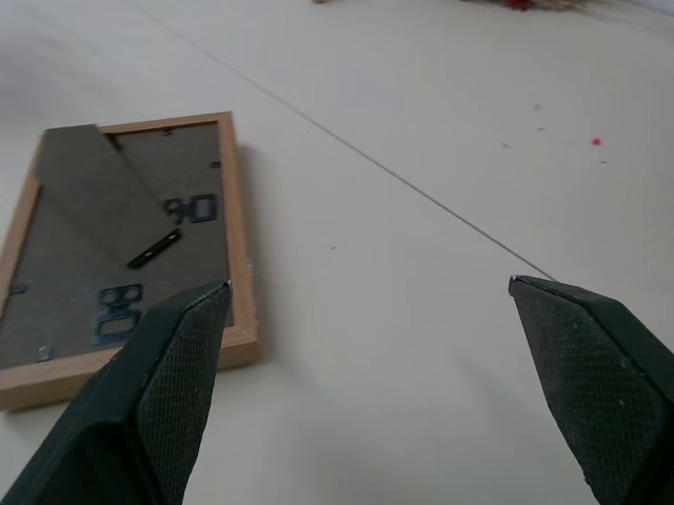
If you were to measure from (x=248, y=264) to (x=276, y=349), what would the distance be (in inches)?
1.63

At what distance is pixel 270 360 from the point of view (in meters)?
0.18

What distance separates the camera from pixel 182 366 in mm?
72

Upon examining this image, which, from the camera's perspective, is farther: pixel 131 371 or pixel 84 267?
pixel 84 267

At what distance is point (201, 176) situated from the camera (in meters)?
0.23

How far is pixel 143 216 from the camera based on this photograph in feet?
0.69

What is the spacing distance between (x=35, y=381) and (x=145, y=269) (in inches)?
2.40

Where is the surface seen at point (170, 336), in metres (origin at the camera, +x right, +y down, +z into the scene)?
(-0.027, 0.014, 0.069)

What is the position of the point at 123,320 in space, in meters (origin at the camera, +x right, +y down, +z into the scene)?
(-0.089, 0.029, 0.177)

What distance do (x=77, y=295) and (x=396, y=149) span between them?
210mm

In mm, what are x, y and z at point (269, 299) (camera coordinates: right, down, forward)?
(-31, 24, 208)

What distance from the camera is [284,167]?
273mm

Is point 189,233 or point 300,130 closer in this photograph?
point 189,233

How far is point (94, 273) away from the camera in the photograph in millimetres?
192

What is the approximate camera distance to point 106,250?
199mm

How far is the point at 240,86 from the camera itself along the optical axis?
33.9 cm

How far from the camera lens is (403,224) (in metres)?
0.24

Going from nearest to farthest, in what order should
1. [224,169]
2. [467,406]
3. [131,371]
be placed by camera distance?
[131,371]
[467,406]
[224,169]

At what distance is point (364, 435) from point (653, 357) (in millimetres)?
117

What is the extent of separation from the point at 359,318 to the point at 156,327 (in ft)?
0.45

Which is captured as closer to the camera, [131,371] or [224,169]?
[131,371]

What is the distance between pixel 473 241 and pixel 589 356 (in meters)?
0.17

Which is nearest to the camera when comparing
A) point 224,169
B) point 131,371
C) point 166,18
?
point 131,371
